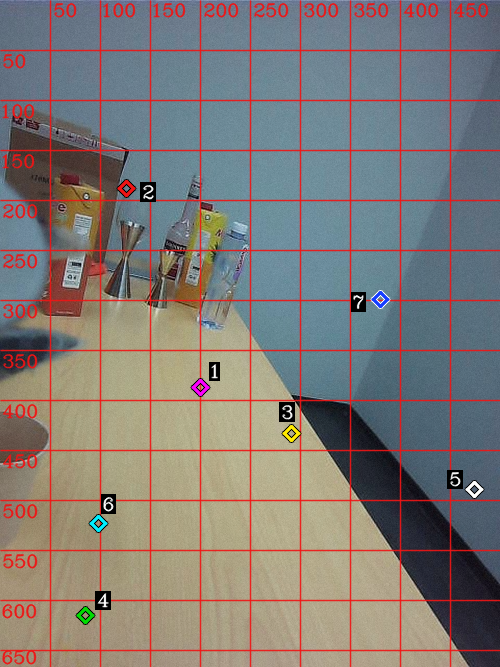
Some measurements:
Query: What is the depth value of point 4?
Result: 35.4 centimetres.
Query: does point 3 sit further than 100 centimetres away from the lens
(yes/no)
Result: No.
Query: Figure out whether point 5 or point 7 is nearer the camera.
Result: Point 5.
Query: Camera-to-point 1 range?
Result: 76.8 centimetres.
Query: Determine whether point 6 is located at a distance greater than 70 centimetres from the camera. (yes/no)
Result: No.
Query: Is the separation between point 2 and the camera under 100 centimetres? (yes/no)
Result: No.
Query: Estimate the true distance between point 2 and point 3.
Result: 156.0 centimetres.
